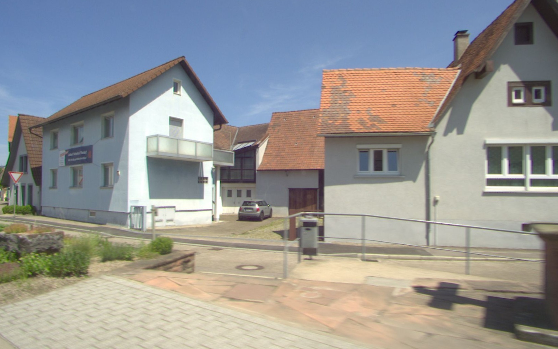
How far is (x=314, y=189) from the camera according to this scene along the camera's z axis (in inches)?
1024

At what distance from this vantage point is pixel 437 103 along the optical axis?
13.7 metres

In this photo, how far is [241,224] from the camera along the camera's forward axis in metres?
21.0

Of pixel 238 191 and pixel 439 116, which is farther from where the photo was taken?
pixel 238 191

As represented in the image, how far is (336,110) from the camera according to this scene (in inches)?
552

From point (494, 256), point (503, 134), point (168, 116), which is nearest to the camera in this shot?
point (494, 256)

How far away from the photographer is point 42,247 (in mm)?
5960

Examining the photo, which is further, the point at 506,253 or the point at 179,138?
the point at 179,138

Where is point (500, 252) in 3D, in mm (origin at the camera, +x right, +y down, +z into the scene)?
(7580, 2576, 11496)

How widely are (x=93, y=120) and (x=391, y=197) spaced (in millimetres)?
16915

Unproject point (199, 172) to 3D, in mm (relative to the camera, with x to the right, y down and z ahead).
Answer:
(-4825, -108, 20236)

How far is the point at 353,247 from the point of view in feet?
39.7

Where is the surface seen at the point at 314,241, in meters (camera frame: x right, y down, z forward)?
(0.70, 1.27, 6.60)

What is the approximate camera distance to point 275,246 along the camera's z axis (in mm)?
12273

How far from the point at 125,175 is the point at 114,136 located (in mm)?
2431

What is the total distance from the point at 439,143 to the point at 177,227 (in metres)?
13.2

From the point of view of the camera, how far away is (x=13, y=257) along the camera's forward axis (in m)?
5.83

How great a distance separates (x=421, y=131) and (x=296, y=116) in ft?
60.8

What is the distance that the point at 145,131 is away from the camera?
17.4 m

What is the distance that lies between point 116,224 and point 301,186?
13.7 metres

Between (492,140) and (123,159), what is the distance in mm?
16432

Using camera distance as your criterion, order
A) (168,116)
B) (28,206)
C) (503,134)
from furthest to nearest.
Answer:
(28,206) → (168,116) → (503,134)
